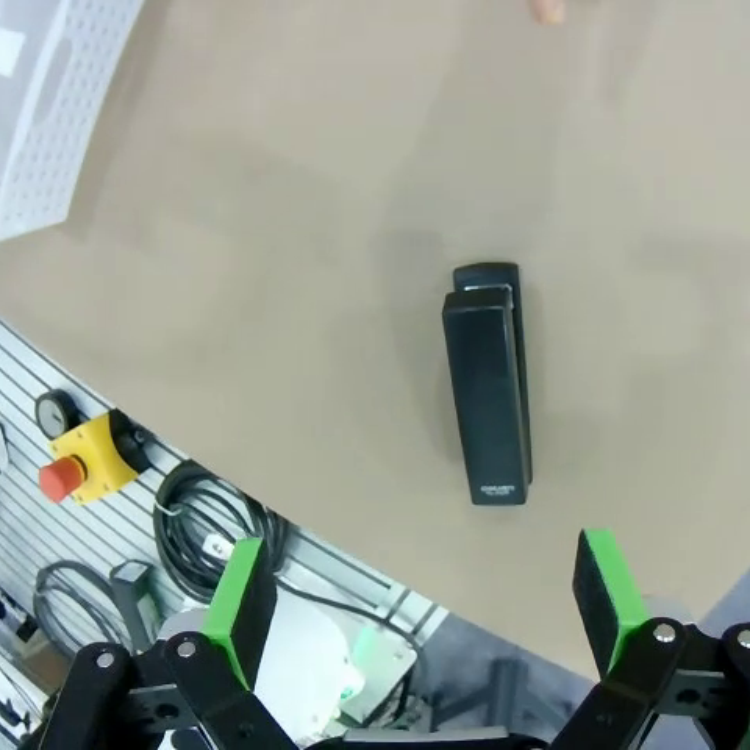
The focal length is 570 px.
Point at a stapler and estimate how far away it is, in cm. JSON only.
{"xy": [489, 383], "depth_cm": 25.1}
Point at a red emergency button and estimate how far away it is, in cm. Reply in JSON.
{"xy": [85, 453], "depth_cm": 48.6}
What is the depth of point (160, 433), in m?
0.357
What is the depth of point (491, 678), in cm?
143.1
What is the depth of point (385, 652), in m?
0.523
